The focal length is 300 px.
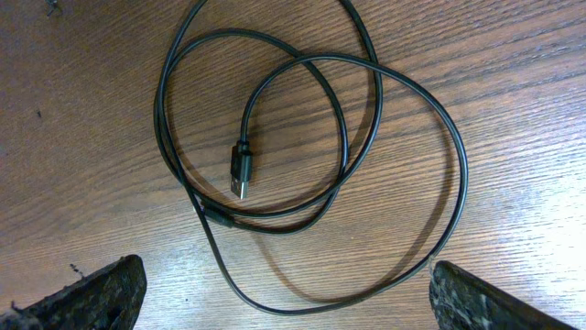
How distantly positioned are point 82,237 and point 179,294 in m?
0.096

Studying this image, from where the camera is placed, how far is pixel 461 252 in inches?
6.32

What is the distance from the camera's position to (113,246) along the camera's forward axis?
9.32 inches

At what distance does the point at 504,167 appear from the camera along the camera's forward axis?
14.2 centimetres

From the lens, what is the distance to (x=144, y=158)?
20.1 cm

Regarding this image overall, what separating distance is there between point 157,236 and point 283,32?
0.552 ft

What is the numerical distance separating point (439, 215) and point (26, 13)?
285mm

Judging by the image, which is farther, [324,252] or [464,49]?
[324,252]

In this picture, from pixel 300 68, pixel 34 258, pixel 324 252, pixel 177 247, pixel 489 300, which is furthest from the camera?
pixel 34 258

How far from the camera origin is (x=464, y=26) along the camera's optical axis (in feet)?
0.426

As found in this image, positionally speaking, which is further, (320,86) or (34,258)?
(34,258)

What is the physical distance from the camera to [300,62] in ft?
0.497

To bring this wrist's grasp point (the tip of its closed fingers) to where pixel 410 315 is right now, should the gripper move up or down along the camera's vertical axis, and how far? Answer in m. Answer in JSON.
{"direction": "down", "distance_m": 0.058}

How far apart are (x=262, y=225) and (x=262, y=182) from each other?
0.098ft

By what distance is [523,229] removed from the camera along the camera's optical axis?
0.148 m

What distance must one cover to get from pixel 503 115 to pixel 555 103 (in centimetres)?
2.0

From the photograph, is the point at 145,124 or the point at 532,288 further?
the point at 145,124

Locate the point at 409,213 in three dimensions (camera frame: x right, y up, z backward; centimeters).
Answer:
(6.5, -2.7, -16.2)

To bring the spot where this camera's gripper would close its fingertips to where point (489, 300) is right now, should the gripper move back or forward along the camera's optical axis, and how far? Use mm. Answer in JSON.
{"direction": "back", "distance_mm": 27}

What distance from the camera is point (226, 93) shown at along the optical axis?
0.171 meters

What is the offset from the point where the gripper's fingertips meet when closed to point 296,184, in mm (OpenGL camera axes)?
(4, 23, -81)

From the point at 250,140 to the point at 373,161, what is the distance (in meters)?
0.071

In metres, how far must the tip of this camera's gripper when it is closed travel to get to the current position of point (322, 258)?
0.097

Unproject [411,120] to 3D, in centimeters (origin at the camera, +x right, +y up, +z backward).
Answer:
(6.0, 2.2, -14.8)

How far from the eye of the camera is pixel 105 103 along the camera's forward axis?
0.197m

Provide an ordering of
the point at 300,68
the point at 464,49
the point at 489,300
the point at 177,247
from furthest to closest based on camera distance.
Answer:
the point at 177,247
the point at 300,68
the point at 464,49
the point at 489,300

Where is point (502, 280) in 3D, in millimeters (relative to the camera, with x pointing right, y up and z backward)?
(115, -63, -159)
